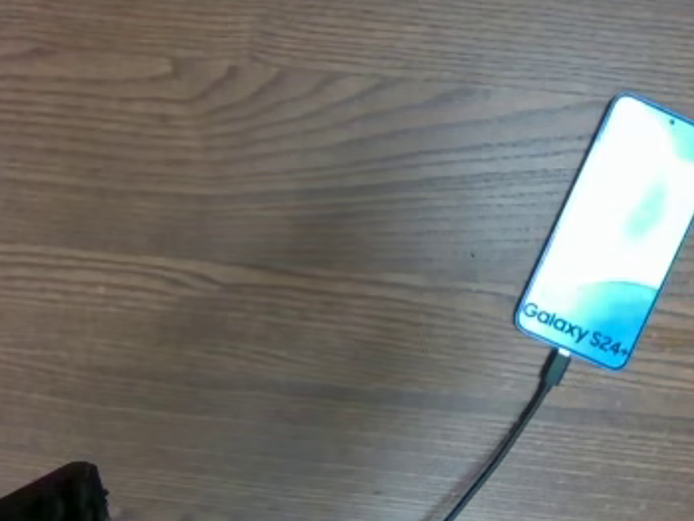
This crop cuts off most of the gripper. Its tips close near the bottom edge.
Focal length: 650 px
Moving forward 10 centimetres along where it's aimed, does the hand stay short of the phone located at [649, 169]? True or false?

True.

quick check: the phone left or right of the tool tip

Right.

